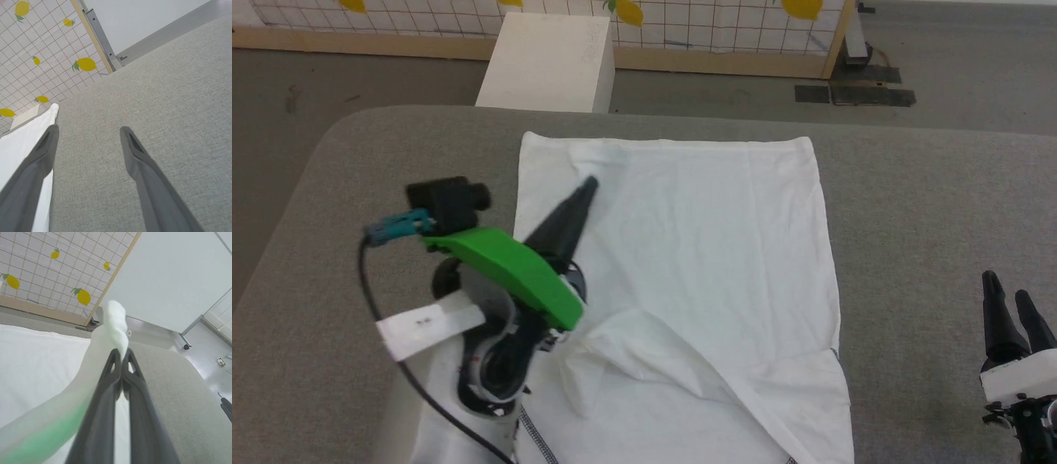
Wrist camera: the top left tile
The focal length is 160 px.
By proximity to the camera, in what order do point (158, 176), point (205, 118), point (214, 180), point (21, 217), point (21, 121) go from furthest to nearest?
point (21, 121) → point (205, 118) → point (214, 180) → point (158, 176) → point (21, 217)

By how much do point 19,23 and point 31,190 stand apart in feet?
2.64

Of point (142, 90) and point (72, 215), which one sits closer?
point (72, 215)

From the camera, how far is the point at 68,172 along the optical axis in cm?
22.2

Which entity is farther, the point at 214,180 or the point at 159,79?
the point at 159,79

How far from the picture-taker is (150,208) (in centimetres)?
6.7

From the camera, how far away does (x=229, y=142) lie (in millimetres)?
183

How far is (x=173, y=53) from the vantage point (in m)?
0.32

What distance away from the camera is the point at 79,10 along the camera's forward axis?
65.4cm

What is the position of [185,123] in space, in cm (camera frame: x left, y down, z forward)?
(-8.3, 0.9, 21.1)

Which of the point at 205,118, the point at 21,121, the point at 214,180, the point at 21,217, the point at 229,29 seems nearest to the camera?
the point at 21,217

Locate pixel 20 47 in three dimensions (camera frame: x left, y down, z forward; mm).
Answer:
(449, -332, 679)

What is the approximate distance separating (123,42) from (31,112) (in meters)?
0.70

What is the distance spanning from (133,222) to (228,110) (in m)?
0.16

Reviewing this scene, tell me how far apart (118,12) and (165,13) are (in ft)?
0.87

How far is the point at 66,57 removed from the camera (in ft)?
2.52

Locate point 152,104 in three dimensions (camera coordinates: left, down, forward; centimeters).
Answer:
(-5.2, -1.7, 24.9)

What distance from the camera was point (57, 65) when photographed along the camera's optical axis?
78.5 cm

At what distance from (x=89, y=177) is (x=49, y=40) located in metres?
0.71

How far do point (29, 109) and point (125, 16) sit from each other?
2.560 feet

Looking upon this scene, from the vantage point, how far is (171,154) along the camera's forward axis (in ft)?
0.63

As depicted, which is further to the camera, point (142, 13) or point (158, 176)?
point (142, 13)

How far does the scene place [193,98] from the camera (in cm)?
23.1
